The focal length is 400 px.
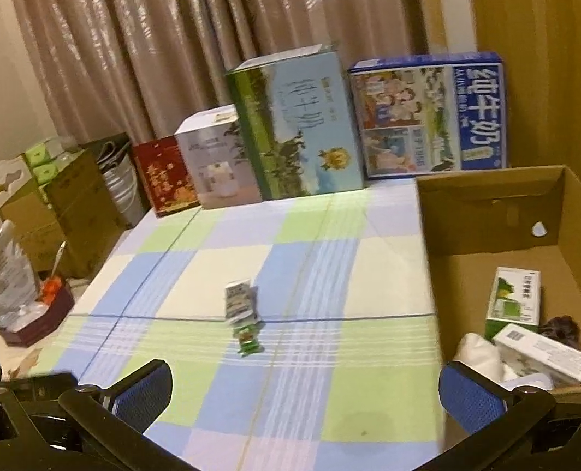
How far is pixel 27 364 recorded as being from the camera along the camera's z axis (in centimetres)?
98.6

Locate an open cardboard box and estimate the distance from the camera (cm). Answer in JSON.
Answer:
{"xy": [580, 228], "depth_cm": 42.2}

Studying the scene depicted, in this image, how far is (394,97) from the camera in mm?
694

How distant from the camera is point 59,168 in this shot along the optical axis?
140.8 cm

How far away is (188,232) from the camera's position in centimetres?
80.2

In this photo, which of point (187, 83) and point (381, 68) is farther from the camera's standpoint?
point (187, 83)

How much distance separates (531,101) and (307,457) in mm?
775

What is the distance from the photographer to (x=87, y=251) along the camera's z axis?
1383 millimetres

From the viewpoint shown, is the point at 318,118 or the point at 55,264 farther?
the point at 55,264

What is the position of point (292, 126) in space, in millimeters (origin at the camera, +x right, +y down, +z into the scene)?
(4, -198, 728)

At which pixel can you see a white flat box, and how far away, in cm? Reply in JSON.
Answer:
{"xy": [550, 355], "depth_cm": 29.5}

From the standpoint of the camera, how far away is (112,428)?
0.223ft

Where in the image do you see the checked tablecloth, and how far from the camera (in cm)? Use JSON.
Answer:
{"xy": [307, 380], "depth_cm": 44.3}

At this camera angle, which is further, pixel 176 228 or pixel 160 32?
pixel 160 32

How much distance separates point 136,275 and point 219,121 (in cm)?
32.7

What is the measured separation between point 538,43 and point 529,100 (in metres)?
0.125

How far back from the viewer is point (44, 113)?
6.017 ft

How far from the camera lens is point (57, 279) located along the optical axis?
4.012 feet

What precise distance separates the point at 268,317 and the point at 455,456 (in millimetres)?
496

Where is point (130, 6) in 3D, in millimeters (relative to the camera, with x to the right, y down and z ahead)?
(-694, -1003, 1473)
